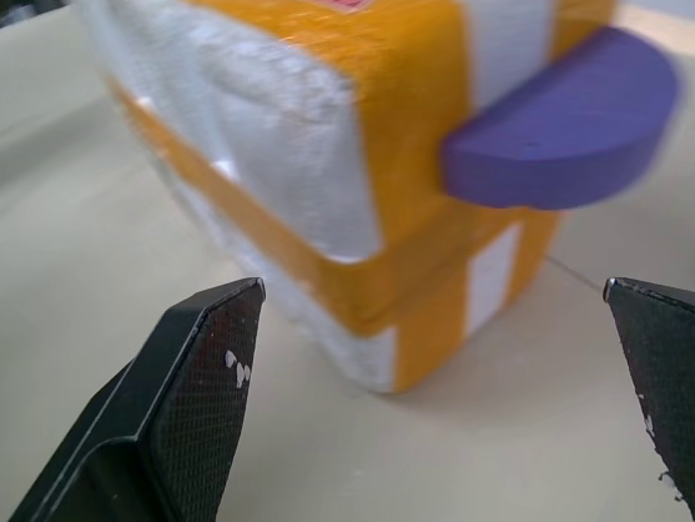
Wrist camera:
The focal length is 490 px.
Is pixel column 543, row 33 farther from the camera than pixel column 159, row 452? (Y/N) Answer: Y.
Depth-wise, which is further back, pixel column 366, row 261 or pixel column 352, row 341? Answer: Pixel column 352, row 341.
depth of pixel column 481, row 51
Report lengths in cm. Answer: 14.2 centimeters.
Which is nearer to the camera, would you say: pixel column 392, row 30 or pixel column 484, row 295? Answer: Pixel column 392, row 30.
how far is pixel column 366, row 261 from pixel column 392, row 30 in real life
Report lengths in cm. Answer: 7.4 centimeters.
